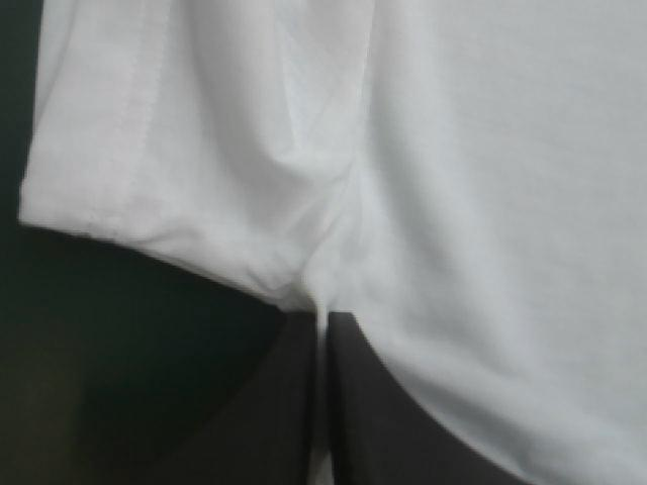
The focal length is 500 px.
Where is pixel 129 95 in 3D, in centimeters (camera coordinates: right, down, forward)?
(-4.7, -3.0, 12.5)

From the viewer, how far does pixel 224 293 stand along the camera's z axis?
0.409 ft

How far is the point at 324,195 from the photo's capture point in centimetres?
12.6

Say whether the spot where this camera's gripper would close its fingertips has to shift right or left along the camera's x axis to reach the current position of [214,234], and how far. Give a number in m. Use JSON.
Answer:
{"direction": "left", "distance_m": 0.027}

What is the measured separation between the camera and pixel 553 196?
13.5cm

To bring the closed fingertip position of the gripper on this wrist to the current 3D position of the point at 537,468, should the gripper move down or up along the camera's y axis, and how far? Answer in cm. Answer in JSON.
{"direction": "down", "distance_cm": 3.2}

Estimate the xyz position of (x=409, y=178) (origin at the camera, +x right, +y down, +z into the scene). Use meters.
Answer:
(0.024, -0.010, 0.130)

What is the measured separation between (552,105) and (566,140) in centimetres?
1.0

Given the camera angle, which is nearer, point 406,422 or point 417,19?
point 406,422

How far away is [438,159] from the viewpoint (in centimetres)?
13.1

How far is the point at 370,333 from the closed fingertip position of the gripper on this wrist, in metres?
0.013

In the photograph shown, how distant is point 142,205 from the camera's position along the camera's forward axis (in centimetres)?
12.1

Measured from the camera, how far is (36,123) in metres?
0.122

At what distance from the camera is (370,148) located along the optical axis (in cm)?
13.1

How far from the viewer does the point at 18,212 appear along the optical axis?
4.79 inches

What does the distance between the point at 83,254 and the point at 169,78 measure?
0.048 metres

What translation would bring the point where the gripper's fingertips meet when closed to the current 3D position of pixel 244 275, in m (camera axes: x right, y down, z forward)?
(-0.020, -0.017, 0.003)

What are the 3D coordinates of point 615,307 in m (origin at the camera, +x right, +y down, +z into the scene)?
(0.079, 0.024, 0.134)

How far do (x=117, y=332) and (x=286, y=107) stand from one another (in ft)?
0.228

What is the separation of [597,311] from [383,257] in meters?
0.059

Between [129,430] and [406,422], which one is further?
[129,430]

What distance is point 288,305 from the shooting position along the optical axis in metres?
0.125

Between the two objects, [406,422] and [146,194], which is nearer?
[406,422]

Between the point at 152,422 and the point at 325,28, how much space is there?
0.354ft

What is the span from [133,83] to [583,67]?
0.389ft
